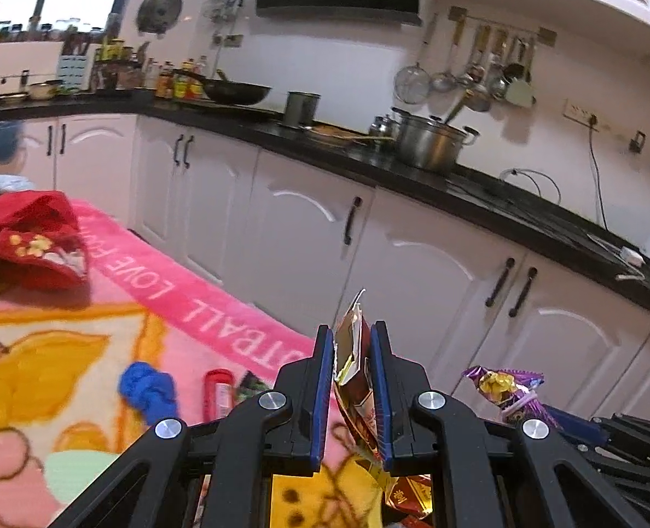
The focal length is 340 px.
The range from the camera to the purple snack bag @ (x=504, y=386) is 18.1 cm.
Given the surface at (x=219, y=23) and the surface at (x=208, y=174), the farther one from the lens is the surface at (x=219, y=23).
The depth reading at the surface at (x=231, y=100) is 123.6 cm.
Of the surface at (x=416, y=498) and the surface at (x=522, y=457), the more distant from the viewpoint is the surface at (x=416, y=498).
